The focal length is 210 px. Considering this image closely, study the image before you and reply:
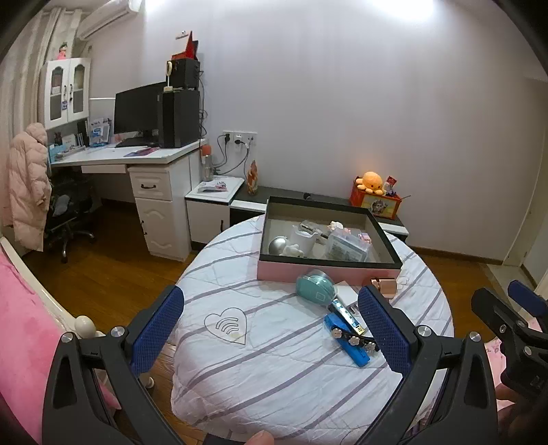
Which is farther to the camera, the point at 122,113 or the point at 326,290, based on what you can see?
the point at 122,113

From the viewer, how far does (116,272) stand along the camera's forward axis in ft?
3.787

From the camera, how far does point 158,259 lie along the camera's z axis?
4.372ft

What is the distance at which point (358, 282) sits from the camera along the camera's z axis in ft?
1.198

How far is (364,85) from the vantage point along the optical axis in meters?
1.058

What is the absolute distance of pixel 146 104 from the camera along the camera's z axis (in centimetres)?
113.8

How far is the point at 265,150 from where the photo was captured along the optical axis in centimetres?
140.0

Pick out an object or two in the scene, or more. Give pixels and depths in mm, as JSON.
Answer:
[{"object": "striped cloth", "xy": [274, 359], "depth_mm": 242}, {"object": "black flower hair clip", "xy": [352, 339], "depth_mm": 250}, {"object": "teal pouch", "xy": [315, 289], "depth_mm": 318}]

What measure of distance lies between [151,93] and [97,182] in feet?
4.426

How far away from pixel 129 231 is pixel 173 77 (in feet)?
4.249

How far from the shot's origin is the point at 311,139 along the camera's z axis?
131.8 cm

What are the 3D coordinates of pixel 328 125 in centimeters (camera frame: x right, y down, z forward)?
(39.9, -66.2, 125.2)

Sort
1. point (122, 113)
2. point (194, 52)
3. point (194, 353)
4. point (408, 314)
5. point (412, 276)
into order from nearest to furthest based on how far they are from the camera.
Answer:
point (194, 353)
point (408, 314)
point (412, 276)
point (194, 52)
point (122, 113)

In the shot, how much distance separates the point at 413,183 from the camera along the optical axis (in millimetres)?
1340

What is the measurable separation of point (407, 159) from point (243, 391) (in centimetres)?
164.8

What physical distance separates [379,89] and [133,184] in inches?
66.13

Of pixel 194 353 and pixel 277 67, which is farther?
pixel 277 67

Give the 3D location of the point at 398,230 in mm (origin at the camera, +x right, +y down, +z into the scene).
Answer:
(834, 35, 1180)
